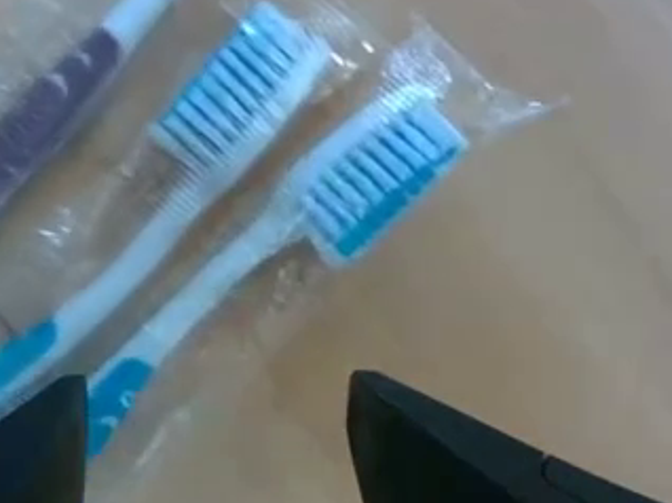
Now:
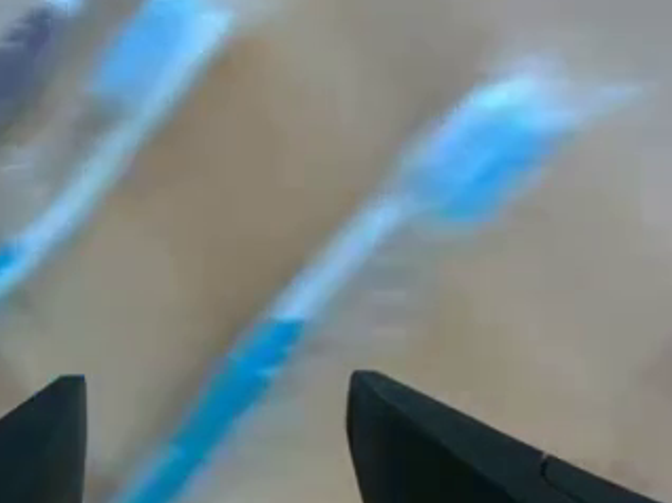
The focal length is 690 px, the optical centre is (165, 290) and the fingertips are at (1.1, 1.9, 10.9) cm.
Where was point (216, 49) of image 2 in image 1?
[312, 91]
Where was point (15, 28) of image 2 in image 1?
[66, 57]
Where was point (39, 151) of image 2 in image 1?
[86, 210]
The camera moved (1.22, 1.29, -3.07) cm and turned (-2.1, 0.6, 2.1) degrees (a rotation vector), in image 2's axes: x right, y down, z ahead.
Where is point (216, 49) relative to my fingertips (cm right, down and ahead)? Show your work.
Match in image 1: (312, 91)
Lens distortion: small
Corrected for the turn = (312, 91) rotated by (2.1, -0.6, -2.1) degrees = (298, 59)
Disparity in x = 298 - 216 = 82 px
Pixels from centre = 298 - 165 = 133 px
Depth = (focal length · move right - pixels from centre · move ahead) / disparity = (690 · 1.22 - 133 · (-3.07)) / 82 = (841.8 - (-408.31)) / 82 = 1250.11 / 82 = 15.2 cm
Right of the camera = (x - centre x) · depth / focal length = (216 - 165) · 15.2 / 690 = 1.1 cm
Down from the camera = (y - centre y) · depth / focal length = (49 - 290) · 15.2 / 690 = -5.3 cm
From the fingertips = (right, down, depth) - fingertips = (1.1, -5.3, 15.2) - (1.1, 1.9, 10.9) = (0.0, -7.2, 4.3) cm
Between the fingers? no
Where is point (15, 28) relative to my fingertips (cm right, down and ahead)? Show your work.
Match in image 1: (66, 57)
Lens distortion: small
Corrected for the turn = (66, 57) rotated by (2.1, -0.6, -2.1) degrees = (48, 32)
Disparity in x = 48 - 15 = 33 px
Pixels from centre = 48 - 165 = -117 px
Depth = (focal length · move right - pixels from centre · move ahead) / disparity = (690 · 1.22 - (-117) · (-3.07)) / 33 = (841.8 - 359.19) / 33 = 482.61 / 33 = 14.6 cm
Right of the camera = (x - centre x) · depth / focal length = (15 - 165) · 14.6 / 690 = -3.2 cm
Down from the camera = (y - centre y) · depth / focal length = (28 - 290) · 14.6 / 690 = -5.5 cm
From the fingertips = (right, down, depth) - fingertips = (-3.2, -5.5, 14.6) - (1.1, 1.9, 10.9) = (-4.3, -7.4, 3.7) cm
Between the fingers? no
